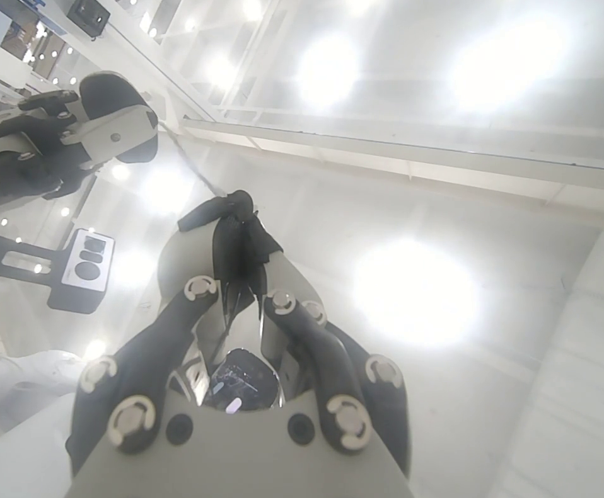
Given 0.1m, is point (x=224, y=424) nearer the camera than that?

Yes.

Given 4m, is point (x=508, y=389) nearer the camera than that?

Yes.

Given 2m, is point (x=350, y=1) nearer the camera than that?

No.

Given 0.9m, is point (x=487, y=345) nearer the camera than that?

No.

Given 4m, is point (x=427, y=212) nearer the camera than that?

Yes.

